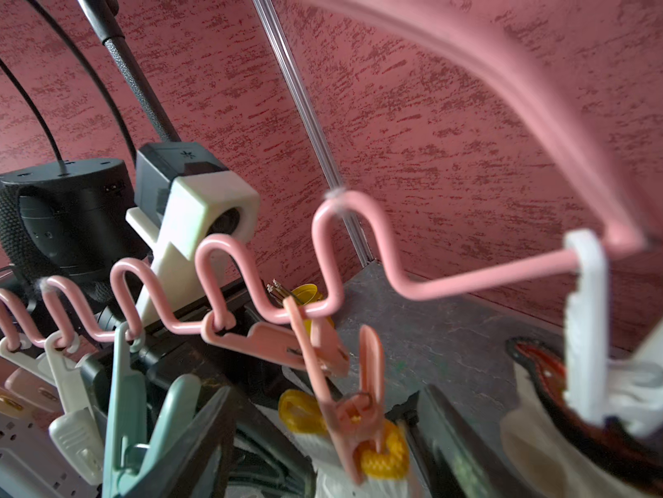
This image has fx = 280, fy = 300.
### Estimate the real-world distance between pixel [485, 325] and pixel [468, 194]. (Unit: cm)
Estimated: 24.3 cm.

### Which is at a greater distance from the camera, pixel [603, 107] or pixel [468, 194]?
I think pixel [468, 194].

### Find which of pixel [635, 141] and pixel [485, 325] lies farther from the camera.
Pixel [485, 325] is the farther one.

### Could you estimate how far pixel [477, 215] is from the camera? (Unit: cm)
That's 52.3 cm.

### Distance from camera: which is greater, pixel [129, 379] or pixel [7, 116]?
Probably pixel [7, 116].

